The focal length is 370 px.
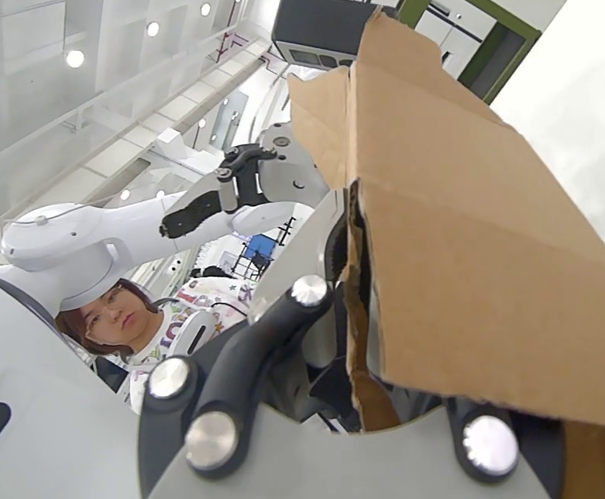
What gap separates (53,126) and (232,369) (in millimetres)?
5376

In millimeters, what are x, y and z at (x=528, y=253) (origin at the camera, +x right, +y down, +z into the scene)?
(48, 2, 72)

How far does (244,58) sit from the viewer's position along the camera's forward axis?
18.123 ft

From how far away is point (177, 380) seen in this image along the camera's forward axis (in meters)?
0.078

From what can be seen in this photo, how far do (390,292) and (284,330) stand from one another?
2.6 cm

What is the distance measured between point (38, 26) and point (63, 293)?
4.736 meters

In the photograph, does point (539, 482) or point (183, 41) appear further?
point (183, 41)

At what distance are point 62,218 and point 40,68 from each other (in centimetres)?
471.9

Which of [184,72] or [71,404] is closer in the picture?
[71,404]

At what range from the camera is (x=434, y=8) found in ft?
3.928

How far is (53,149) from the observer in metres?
4.566

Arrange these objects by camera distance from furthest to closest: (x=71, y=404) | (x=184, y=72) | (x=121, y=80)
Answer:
1. (x=184, y=72)
2. (x=121, y=80)
3. (x=71, y=404)

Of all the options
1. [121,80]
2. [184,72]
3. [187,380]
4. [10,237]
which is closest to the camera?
[187,380]

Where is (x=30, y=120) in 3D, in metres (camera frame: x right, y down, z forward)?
(-3.014, -1.424, 4.311)

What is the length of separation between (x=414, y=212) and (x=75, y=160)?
5615 millimetres

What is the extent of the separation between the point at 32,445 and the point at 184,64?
19.556ft

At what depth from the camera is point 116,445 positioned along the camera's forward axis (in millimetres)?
463

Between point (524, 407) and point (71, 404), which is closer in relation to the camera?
point (524, 407)

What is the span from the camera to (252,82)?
5279 mm

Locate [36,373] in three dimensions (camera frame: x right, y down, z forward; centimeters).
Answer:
(-26.1, 12.0, 42.1)

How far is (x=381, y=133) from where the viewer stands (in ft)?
0.284

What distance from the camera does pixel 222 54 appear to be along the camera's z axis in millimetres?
5654

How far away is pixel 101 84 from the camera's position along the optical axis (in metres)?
4.629
